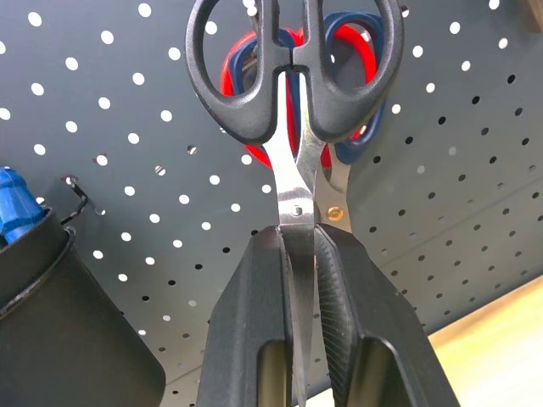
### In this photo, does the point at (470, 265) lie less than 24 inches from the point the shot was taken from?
Yep.

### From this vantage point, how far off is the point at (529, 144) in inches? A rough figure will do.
I'd say 9 inches.

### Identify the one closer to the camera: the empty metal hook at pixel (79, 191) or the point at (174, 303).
The empty metal hook at pixel (79, 191) is the nearer one.

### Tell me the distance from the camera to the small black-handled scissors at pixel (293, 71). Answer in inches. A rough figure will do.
4 inches.

